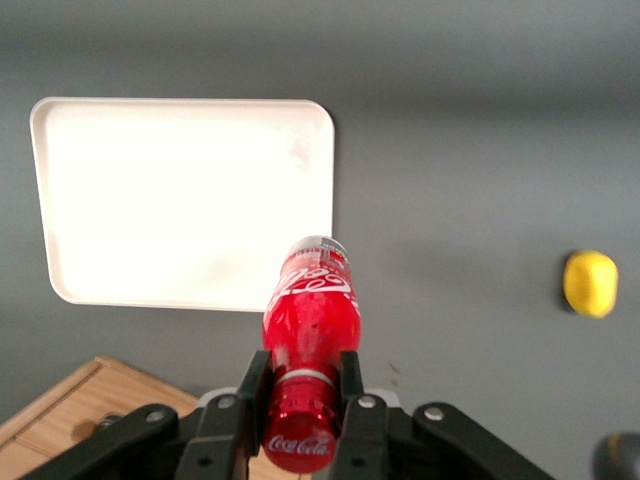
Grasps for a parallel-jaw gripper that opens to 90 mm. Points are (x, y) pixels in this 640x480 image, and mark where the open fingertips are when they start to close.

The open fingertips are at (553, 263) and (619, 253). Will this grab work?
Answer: Yes

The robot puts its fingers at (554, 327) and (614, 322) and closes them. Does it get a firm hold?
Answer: No

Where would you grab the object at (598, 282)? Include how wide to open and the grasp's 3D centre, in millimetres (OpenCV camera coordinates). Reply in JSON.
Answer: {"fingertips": [[553, 288], [618, 269]], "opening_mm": 82, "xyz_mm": [330, 49, 484]}

